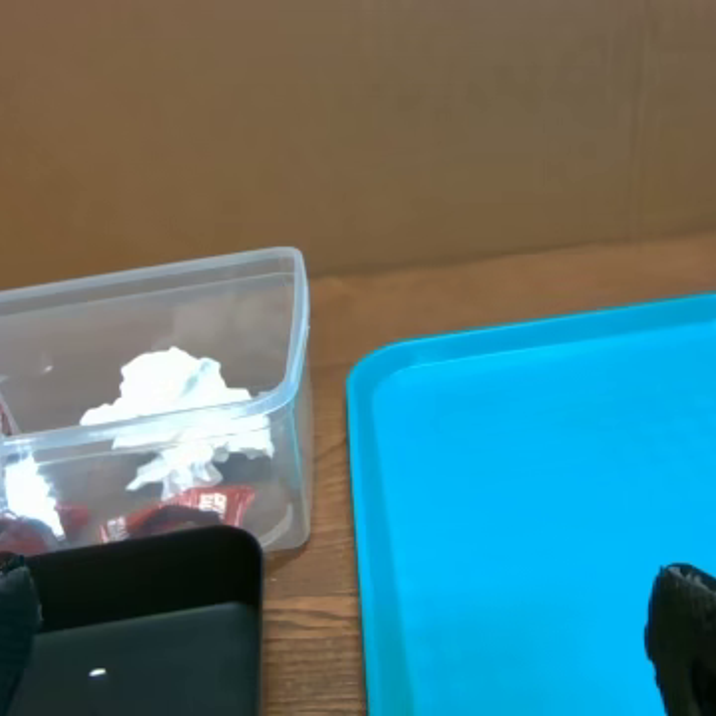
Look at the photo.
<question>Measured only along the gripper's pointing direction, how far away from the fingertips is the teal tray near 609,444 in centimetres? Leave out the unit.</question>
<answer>22.6</answer>
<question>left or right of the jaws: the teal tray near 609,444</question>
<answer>right</answer>
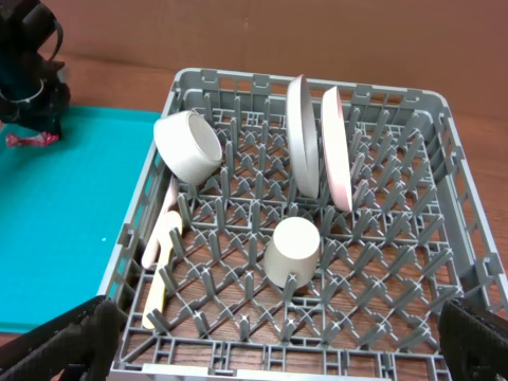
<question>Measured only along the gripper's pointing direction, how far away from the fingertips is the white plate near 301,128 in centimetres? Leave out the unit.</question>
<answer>35.0</answer>
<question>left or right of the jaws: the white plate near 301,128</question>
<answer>right</answer>
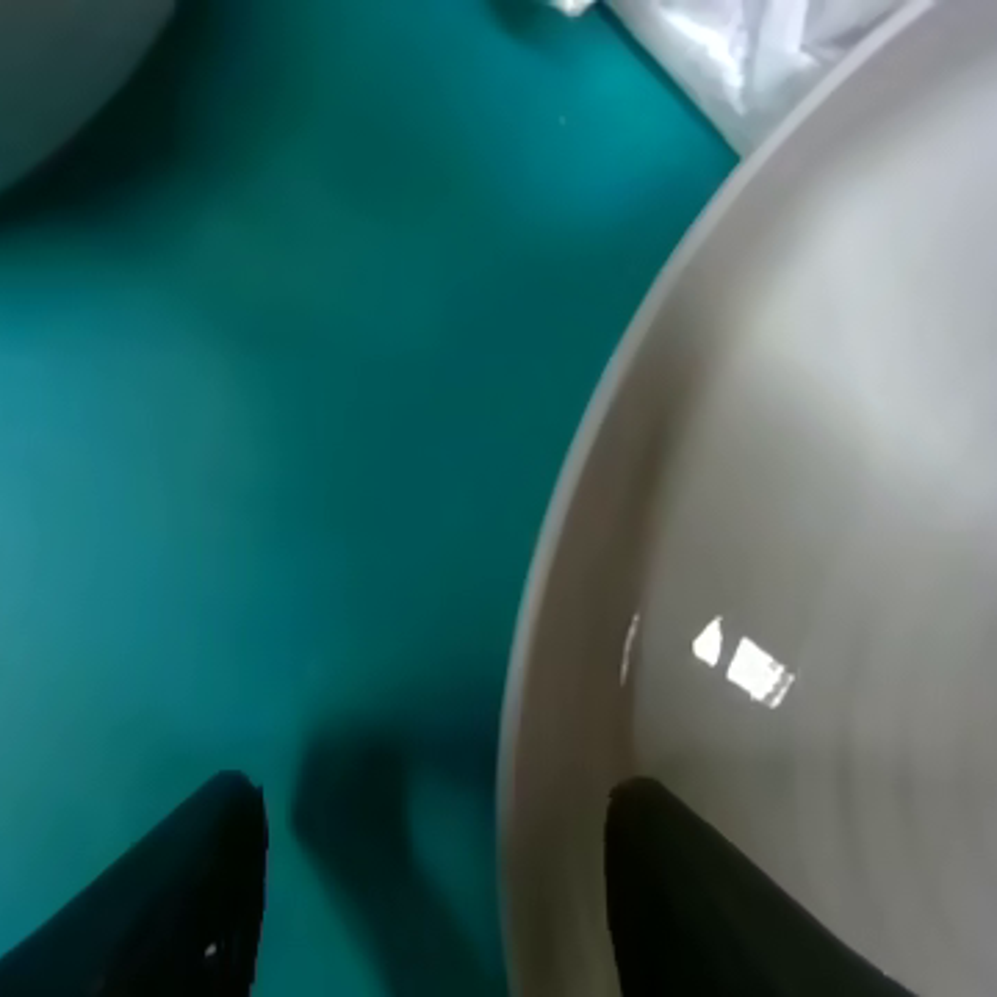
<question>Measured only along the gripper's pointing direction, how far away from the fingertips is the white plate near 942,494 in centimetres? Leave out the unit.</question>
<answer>2.0</answer>
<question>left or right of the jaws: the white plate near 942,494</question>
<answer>right</answer>
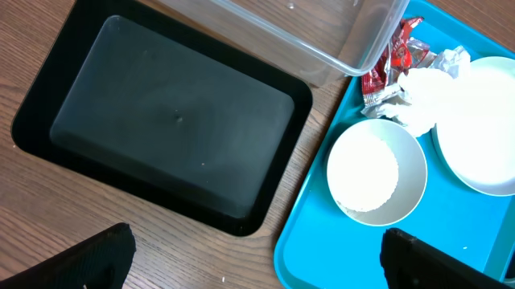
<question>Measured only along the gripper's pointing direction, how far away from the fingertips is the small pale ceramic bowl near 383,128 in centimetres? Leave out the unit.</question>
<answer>21.8</answer>
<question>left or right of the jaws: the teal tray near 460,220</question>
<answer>right</answer>
